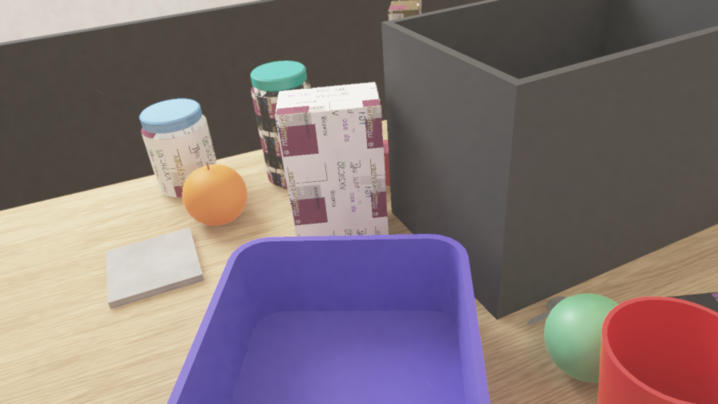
### I'd like to know the distance between the ball located at (578,334) and point (513,90).
18.1 cm

### Determine the additional camera distance of the box located at (334,159) over the ball located at (578,334).
14.3 cm

### Is it the case that the jar located at (176,143) is closer to the camera than point (363,100)? Yes or no?
no

### How far into the scene is the tile located at (151,268), counting from the camera?
57.6 cm

### Tell me how far into the scene point (282,204) sits, measured from the camera.
67.6 cm

### i need the depth for point (305,377)
44.8 cm

### Work out how far point (399,270) is from the camera's viewpoint.
47.8 cm

